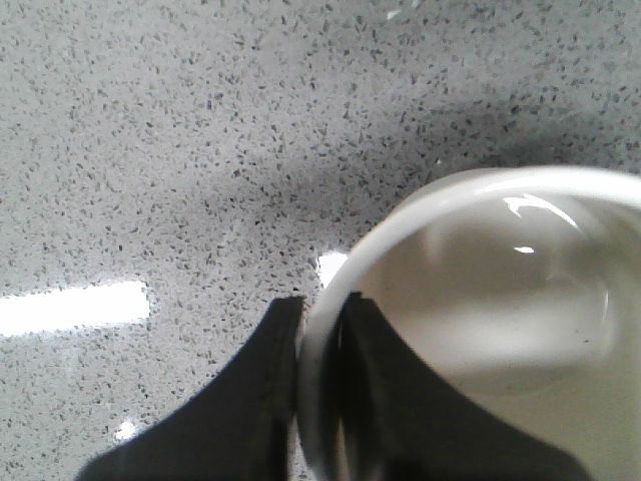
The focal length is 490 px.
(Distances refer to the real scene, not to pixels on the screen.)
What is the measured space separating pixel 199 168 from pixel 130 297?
65mm

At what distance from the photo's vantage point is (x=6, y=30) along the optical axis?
0.690ft

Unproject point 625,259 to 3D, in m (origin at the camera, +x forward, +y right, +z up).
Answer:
(0.147, 0.090, -0.012)

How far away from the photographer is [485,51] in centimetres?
16.6

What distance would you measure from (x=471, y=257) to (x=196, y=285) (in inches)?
4.31

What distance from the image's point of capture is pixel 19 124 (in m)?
0.215

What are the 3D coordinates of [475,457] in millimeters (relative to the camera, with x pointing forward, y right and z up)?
(61, 19, -29)

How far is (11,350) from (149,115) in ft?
0.431

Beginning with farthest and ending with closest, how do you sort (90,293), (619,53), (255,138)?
(90,293)
(255,138)
(619,53)

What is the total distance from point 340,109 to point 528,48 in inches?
2.58

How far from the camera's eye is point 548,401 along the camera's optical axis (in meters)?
0.164

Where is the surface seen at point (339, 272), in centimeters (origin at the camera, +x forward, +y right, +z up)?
(10.2, 0.4, -1.1)

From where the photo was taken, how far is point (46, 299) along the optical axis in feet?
0.730

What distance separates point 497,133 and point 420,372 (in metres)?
0.110

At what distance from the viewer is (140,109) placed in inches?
7.88

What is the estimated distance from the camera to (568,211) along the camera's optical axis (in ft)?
0.519

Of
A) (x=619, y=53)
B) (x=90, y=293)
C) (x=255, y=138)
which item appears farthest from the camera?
(x=90, y=293)

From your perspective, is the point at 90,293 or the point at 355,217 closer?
the point at 355,217

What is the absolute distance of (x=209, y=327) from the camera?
204 millimetres

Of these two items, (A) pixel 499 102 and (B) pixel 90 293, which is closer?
(A) pixel 499 102

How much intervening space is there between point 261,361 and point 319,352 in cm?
1.8

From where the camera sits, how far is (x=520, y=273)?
0.171 m
